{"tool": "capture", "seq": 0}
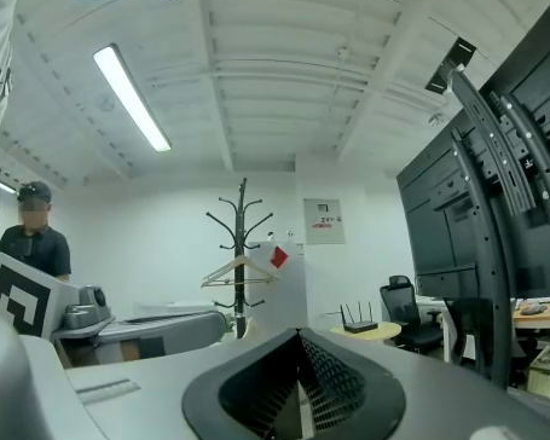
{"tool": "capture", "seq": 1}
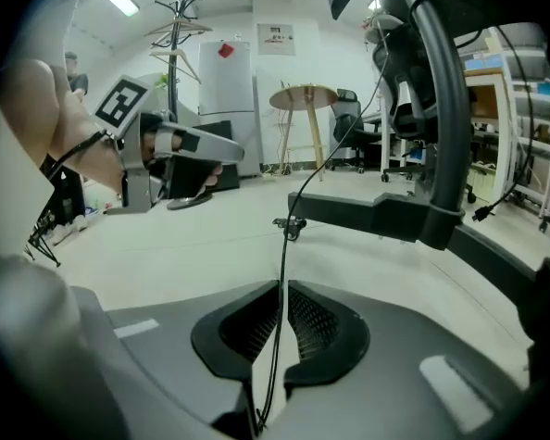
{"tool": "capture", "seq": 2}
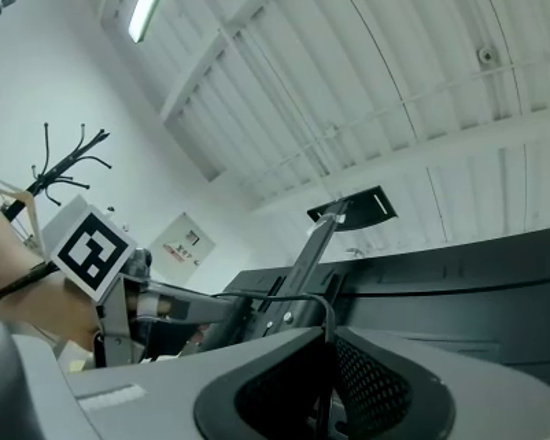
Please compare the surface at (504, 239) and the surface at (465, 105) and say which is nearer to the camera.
surface at (504, 239)
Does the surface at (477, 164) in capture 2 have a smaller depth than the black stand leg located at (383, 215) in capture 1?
Nope
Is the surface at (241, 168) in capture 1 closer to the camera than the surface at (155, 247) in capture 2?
Yep
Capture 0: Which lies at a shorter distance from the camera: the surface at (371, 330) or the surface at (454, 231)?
surface at (454, 231)
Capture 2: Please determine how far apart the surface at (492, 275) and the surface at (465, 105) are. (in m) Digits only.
1.33
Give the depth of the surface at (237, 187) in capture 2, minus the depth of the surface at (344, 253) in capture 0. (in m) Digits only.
0.55
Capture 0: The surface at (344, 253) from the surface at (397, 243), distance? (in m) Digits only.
0.82
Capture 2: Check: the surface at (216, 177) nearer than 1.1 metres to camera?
Nope
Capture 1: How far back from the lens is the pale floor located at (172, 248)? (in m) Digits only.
0.34
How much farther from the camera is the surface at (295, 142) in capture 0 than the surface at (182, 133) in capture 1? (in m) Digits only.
2.19
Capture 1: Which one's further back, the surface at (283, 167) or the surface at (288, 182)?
surface at (283, 167)
